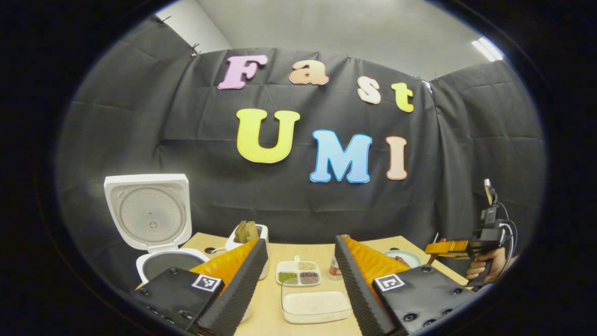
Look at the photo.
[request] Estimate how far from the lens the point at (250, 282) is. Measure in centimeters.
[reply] Somewhere near 8.8 cm.
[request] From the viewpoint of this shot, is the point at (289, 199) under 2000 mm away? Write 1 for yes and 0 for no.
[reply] 1
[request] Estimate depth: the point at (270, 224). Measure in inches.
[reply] About 36.6 in from the camera.
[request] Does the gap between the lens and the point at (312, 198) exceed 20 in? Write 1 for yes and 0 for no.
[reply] 1
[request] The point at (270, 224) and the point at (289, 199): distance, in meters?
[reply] 0.211 m
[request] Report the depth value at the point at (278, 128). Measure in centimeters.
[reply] It's roughly 94.0 cm from the lens.
